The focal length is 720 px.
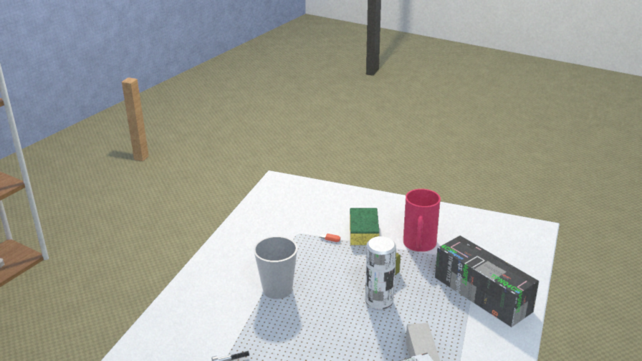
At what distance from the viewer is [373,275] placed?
1292mm

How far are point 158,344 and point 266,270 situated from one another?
229 millimetres

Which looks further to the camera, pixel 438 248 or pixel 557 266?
pixel 557 266

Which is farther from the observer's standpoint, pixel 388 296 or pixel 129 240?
pixel 129 240

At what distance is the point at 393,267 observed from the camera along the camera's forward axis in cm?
129.0

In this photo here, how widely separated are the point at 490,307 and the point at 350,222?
353mm

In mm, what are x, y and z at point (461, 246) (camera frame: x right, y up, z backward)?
(269, -126, -1378)

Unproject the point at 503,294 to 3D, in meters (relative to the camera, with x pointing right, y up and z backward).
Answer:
(0.324, -0.201, -1.275)

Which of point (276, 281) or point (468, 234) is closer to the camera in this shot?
point (276, 281)

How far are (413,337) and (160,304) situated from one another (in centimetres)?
48.2

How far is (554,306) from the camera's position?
2363mm

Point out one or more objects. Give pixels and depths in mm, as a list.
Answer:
- plug (331, 237): 1519 mm
- sponge (363, 225): 1510 mm
- can (380, 273): 1284 mm
- bolt (231, 357): 1214 mm

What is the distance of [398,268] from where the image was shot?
1.42 metres

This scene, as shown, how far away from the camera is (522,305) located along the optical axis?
1.28 metres

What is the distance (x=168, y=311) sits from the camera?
133.4cm

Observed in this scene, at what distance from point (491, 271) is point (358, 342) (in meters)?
0.28

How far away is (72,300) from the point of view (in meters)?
2.41

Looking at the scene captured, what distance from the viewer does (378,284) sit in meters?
1.30
